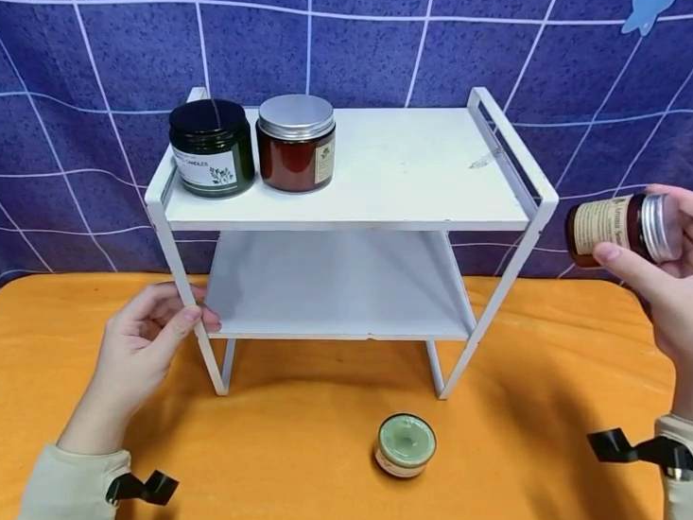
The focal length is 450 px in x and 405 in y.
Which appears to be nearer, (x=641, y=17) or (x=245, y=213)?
(x=245, y=213)

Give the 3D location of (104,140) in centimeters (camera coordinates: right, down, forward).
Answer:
(-26.9, -14.8, 48.0)

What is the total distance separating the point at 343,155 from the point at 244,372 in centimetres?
35.3

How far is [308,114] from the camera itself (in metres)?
0.33

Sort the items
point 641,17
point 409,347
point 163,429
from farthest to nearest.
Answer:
1. point 409,347
2. point 163,429
3. point 641,17

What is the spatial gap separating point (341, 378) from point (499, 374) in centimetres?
21.5

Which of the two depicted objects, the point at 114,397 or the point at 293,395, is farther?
the point at 293,395

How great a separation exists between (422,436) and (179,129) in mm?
410

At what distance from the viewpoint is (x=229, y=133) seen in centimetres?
32.6

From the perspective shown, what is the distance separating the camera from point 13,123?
47.8cm

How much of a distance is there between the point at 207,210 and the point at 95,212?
0.34 meters

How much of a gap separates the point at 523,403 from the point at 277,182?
17.94 inches

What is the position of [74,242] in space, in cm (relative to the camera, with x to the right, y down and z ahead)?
(-40.3, -2.8, 63.2)

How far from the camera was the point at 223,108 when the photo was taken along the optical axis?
0.32 metres

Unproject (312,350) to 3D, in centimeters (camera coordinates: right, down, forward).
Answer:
(-4.7, 13.9, 62.2)

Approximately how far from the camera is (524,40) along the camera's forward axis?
43.5cm

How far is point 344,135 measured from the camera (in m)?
0.43

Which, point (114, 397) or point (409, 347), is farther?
point (409, 347)

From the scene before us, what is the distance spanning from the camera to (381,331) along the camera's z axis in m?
0.47

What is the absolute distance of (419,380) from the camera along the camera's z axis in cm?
60.7

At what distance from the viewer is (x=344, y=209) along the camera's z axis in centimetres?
35.0

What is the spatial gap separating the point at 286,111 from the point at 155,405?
0.44m

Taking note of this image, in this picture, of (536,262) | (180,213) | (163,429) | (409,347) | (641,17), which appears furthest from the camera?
(536,262)
